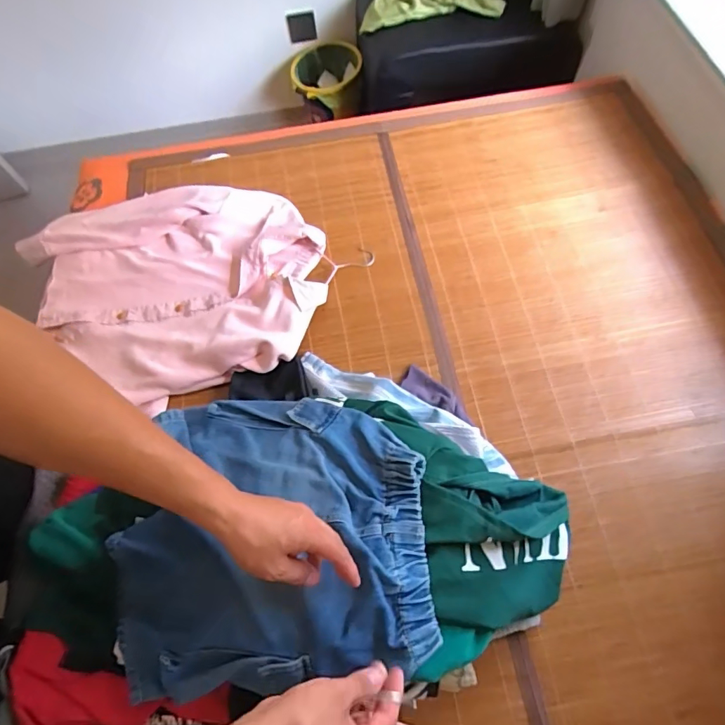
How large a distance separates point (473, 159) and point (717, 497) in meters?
0.806

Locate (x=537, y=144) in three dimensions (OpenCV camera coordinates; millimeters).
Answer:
(414, -520, 1066)

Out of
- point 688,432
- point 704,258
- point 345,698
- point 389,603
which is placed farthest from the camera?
point 704,258

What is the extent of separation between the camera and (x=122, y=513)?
673 millimetres

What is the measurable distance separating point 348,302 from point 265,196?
31.2 centimetres

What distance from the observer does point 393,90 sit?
1.364 metres

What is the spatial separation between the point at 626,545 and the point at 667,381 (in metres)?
0.300

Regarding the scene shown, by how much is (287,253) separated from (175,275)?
0.231 m

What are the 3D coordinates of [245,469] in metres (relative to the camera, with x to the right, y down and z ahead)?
(-0.157, 0.142, 0.611)

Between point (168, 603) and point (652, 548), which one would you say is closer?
point (168, 603)

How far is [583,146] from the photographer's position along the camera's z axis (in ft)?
3.536

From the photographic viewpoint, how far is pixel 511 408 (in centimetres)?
80.0

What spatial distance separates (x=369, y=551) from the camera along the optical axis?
1.725 feet

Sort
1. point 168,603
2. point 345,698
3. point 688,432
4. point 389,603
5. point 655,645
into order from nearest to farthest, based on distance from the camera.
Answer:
point 345,698, point 389,603, point 168,603, point 655,645, point 688,432

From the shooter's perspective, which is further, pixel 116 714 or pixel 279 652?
pixel 116 714

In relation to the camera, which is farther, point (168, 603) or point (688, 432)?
point (688, 432)

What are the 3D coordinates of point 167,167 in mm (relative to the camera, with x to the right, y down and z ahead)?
(-442, -445, 1018)

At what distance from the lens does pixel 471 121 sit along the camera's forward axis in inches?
43.19

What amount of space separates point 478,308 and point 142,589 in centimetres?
71.0

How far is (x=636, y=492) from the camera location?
735 millimetres

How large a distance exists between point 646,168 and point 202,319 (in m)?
1.042

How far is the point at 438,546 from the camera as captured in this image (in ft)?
1.804

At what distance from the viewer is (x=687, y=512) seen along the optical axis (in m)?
0.718
